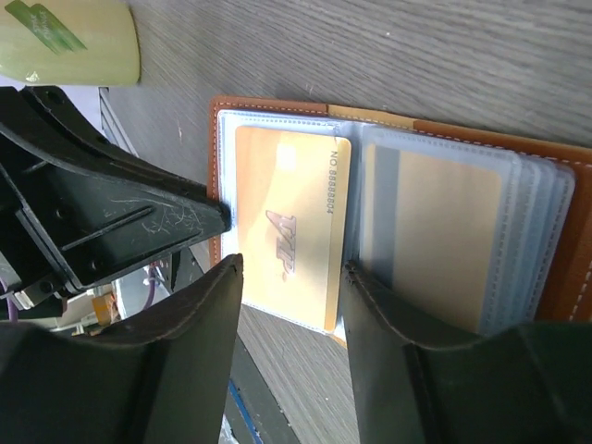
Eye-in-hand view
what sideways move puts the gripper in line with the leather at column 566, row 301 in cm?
Right 6.9 cm.

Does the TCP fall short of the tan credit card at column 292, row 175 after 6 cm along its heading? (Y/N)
N.

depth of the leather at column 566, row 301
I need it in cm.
8.7 cm.

